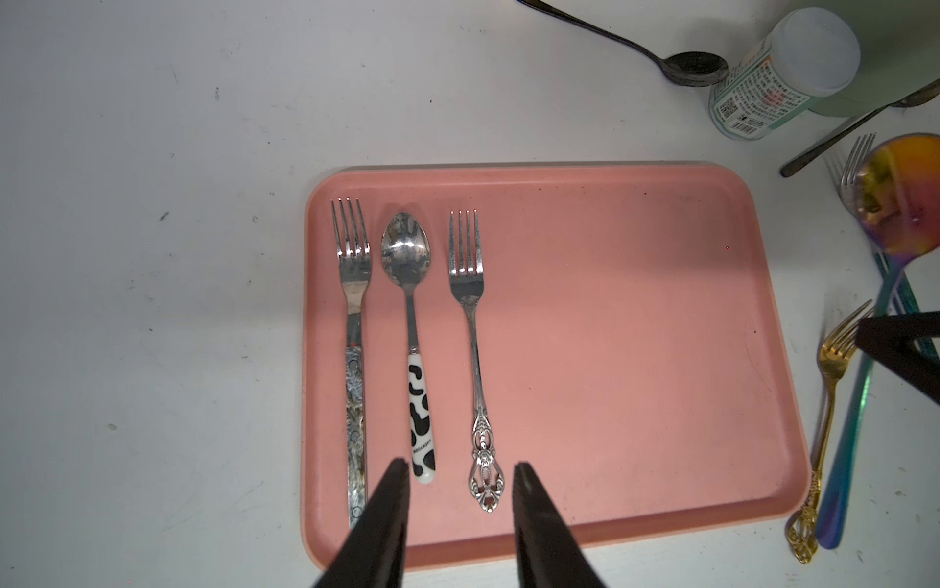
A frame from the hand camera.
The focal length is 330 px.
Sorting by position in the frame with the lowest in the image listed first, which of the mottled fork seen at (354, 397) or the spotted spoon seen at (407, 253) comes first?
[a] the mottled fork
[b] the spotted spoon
a

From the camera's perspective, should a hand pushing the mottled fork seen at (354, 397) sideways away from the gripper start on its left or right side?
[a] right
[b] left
a

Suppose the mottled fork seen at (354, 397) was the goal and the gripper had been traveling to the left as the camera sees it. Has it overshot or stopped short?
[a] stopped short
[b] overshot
a

